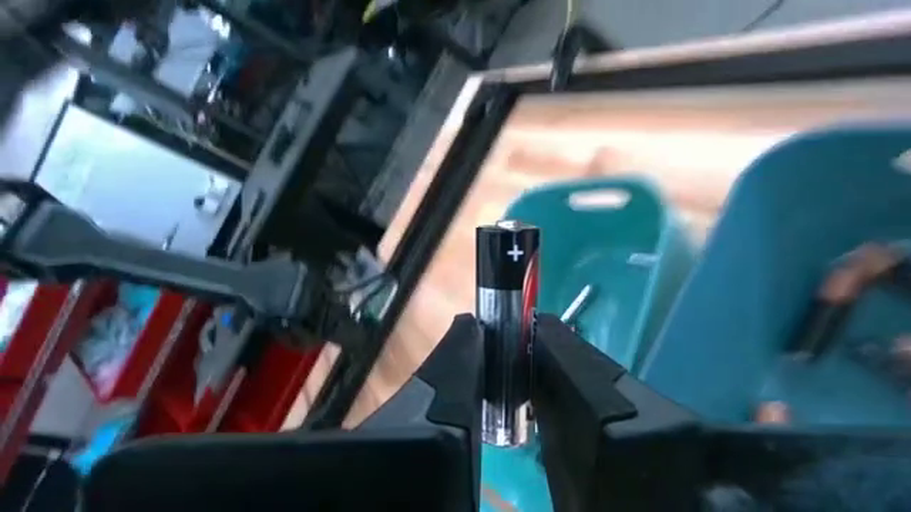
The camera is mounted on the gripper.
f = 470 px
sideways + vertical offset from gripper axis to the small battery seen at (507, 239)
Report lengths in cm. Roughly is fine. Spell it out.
left: zero centimetres, up: three centimetres
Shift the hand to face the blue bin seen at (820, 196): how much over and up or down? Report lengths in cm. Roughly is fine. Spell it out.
right: fifteen centimetres, up: one centimetre
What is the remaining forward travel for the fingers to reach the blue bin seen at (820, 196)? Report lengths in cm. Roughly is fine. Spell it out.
eleven centimetres
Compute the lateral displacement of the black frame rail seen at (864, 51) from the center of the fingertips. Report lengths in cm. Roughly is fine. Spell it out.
right: twenty-one centimetres
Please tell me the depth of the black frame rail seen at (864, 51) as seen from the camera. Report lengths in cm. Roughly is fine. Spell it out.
twenty-six centimetres
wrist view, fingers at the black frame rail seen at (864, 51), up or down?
up
